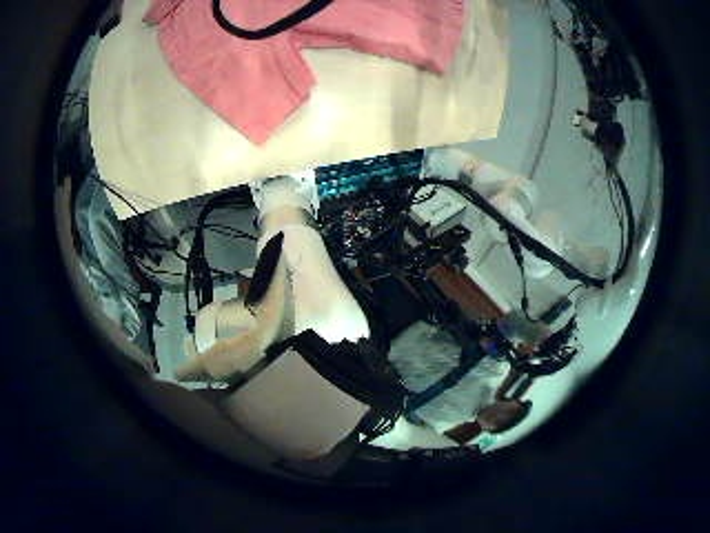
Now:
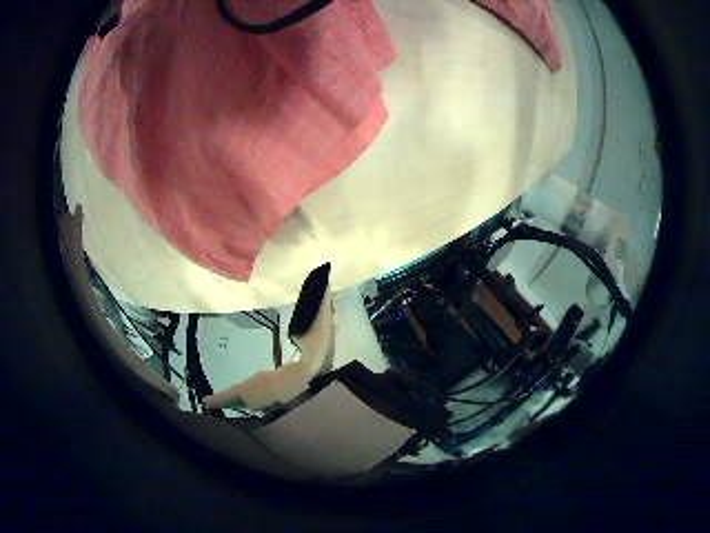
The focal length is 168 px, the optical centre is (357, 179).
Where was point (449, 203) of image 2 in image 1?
[345, 135]
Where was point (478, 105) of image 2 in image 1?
[355, 95]
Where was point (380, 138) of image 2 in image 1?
[312, 103]
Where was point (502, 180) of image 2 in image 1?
[383, 133]
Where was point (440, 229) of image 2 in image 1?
[343, 149]
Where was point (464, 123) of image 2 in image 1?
[348, 101]
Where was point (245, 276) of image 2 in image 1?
[262, 143]
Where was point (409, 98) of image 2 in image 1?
[323, 92]
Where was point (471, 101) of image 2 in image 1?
[351, 93]
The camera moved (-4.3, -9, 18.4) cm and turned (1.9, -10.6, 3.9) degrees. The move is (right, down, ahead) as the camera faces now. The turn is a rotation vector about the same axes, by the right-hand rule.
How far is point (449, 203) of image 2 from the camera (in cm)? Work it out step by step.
Same point in image 1: (345, 135)
Lens distortion: too large to triangulate
Depth ≈ 12.0 cm
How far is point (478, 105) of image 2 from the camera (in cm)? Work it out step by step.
Same point in image 1: (355, 95)
Lens distortion: too large to triangulate
Depth ≈ 9.2 cm
